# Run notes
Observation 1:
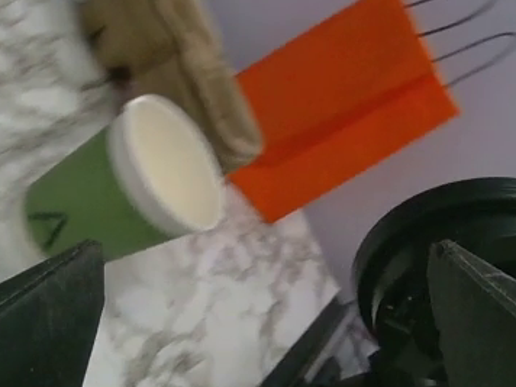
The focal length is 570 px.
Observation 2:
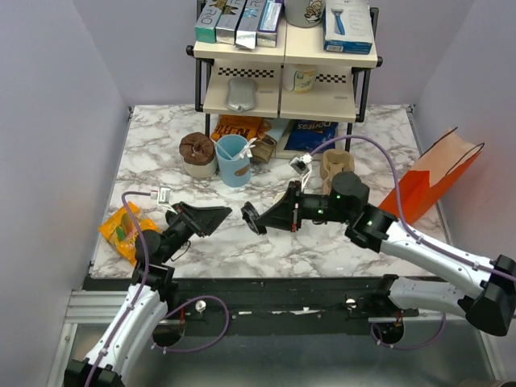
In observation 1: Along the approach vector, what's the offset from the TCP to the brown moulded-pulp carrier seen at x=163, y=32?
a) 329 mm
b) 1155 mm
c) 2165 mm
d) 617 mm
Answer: a)
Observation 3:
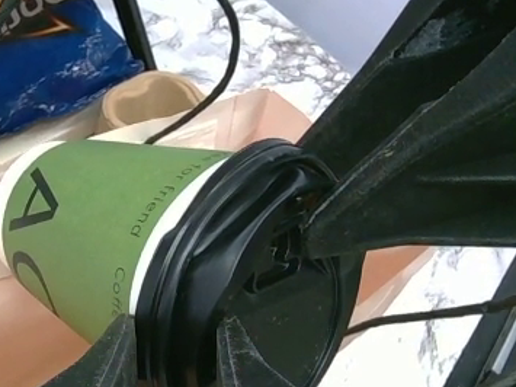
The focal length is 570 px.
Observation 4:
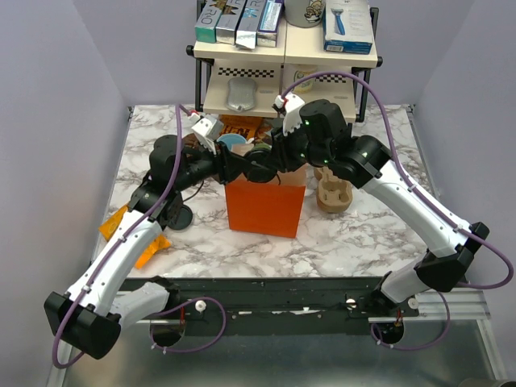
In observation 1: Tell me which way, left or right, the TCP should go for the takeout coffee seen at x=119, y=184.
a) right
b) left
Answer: b)
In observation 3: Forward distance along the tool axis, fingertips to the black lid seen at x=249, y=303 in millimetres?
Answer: 7 mm
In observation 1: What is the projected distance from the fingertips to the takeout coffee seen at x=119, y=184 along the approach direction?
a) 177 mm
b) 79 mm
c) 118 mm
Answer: c)
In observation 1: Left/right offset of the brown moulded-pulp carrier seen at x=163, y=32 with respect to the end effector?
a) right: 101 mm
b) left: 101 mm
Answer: b)
